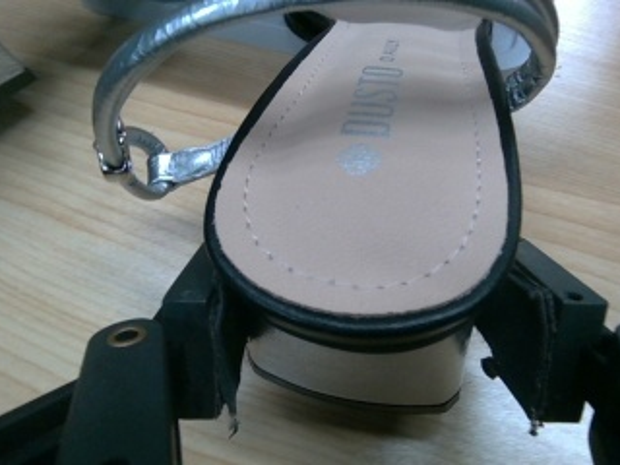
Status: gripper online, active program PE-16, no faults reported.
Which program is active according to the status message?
The active program is PE-16.
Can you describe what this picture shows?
A silver-strapped sandal with a pinkish-beige insole sits between two black gripper fingers on a light wood-grain surface.
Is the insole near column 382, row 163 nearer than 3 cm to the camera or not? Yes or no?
no
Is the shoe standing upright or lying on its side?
The shoe is standing upright.
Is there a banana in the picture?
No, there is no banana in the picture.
